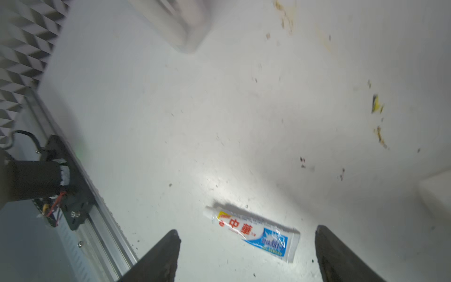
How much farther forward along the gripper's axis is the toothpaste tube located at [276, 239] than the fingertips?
4.0 centimeters.
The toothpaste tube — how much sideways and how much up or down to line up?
3.8 centimeters to the right and 5.9 centimeters down.
